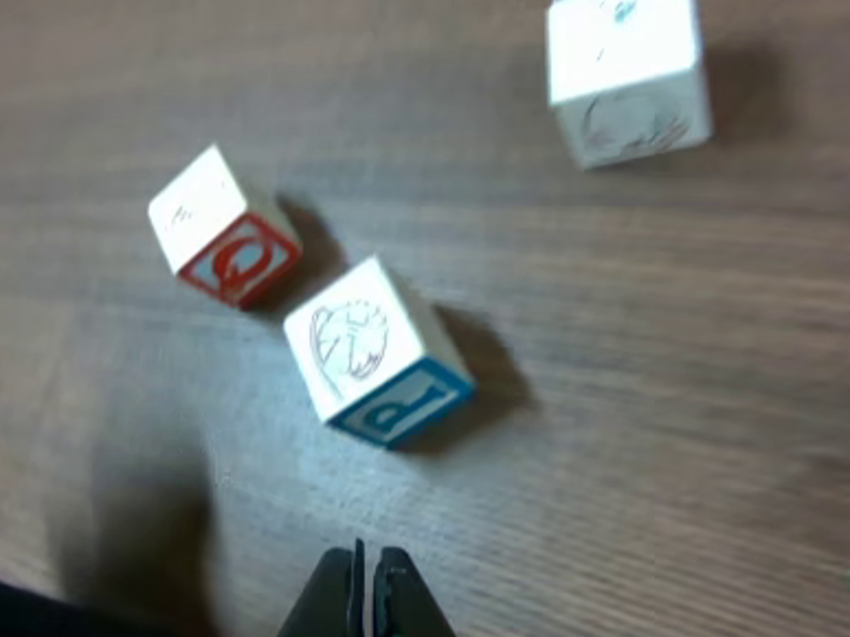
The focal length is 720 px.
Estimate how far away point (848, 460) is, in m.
0.134
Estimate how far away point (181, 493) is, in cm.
21.1
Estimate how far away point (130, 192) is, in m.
0.275
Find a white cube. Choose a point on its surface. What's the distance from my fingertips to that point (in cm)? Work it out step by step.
Where the fingertips would meet: pixel (365, 580), depth ≈ 9.5 cm
White cube: pixel (225, 231), depth ≈ 19.8 cm
Ahead = object depth - fingertip depth = 19.8 - 9.5 = 10.3 cm
Right of the fingertips ≈ -3.9 cm
Down from the fingertips ≈ -5.9 cm
Total distance = √(ahead² + right² + down²) = √(10.3² + (-3.9)² + (-5.9)²) = 12.5 cm
